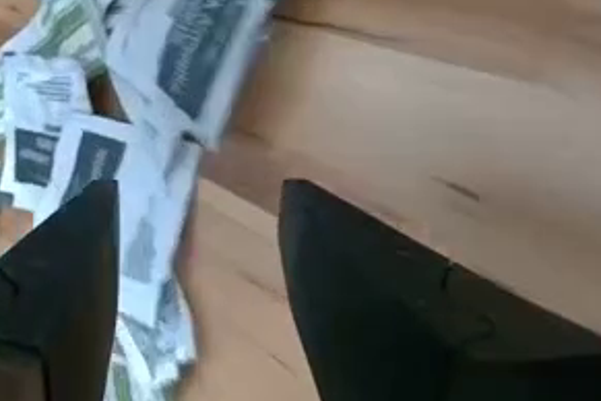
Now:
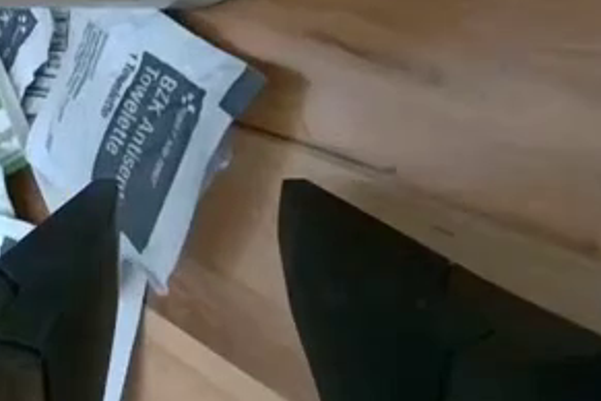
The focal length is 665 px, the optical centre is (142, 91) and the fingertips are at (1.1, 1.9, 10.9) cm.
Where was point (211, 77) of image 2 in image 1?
out of view
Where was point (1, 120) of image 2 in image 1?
[84, 34]
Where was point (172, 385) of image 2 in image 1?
[220, 237]
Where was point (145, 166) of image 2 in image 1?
[203, 51]
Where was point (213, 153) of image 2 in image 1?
[256, 35]
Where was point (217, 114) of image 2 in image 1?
[262, 4]
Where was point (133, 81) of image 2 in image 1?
out of view
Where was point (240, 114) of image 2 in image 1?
[279, 3]
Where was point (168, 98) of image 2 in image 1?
out of view
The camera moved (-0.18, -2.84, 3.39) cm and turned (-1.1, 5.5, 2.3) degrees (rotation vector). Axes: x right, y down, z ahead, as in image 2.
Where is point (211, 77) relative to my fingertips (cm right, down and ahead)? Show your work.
Same point in image 1: out of view, so can't triangulate
Estimated depth ≈ 12.6 cm
Right of the camera = (x − centre x) × depth ÷ focal length = (211 − 142) × 12.6 ÷ 665 = 1.3 cm
Down from the camera = (y − centre y) × depth ÷ focal length = (77 − 91) × 12.6 ÷ 665 = -0.3 cm
Offset = (right, down, depth) − fingertips = (1.3, -0.3, 12.6) − (1.1, 1.9, 10.9) = (0.2, -2.2, 1.7) cm
Between the fingers? no
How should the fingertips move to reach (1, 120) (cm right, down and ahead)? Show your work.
Same point in image 1: (84, 34)
Lens distortion: small
With the camera's turn undone = (84, 34) rotated by (1.1, -5.5, -2.3) degrees = (16, 24)
Disparity in y = 24 − 120 = -96 px
Pixels from centre = 24 − 91 = -67 px
Depth = (focal length × move down − pixels from centre × move ahead) ÷ disparity = (665 × (-2.84) − (-67) × 3.39) ÷ (-96) = (-1888.6 − (-227.13)) ÷ (-96) = -1661.47 ÷ (-96) = 17.3 cm
Right of the camera = (x − centre x) × depth ÷ focal length = (1 − 142) × 17.3 ÷ 665 = -3.7 cm
Down from the camera = (y − centre y) × depth ÷ focal length = (120 − 91) × 17.3 ÷ 665 = 0.8 cm
Offset = (right, down, depth) − fingertips = (-3.7, 0.8, 17.3) − (1.1, 1.9, 10.9) = (-4.8, -1.1, 6.4) cm
Between the fingers? no
